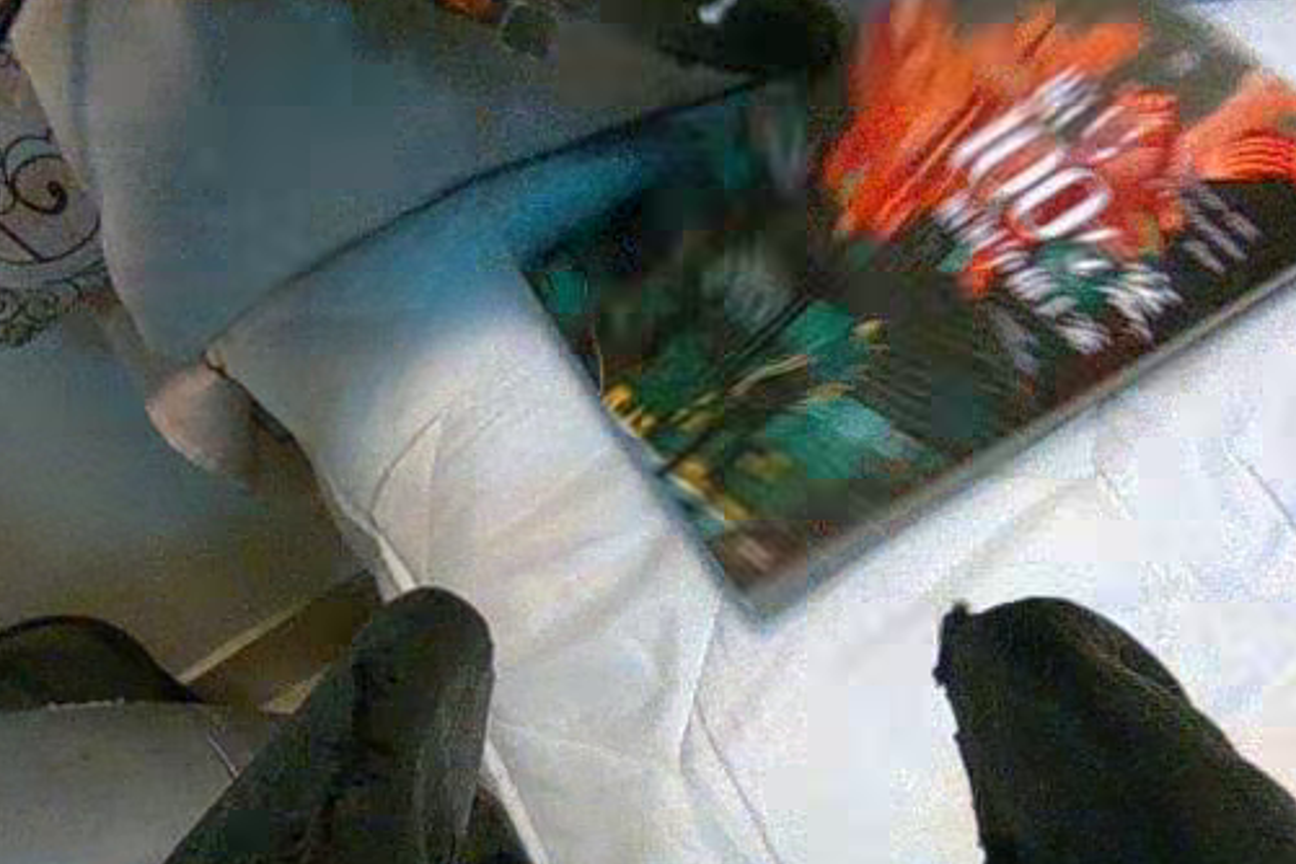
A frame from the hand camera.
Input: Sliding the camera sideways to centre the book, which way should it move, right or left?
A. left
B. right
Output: B. right
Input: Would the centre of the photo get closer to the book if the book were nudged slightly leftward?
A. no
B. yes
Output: B. yes
